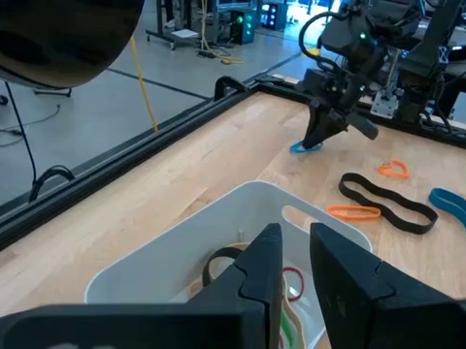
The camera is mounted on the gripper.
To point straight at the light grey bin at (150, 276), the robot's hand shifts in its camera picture down.
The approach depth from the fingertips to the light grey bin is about one hundred twelve millimetres.
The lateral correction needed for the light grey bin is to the left.
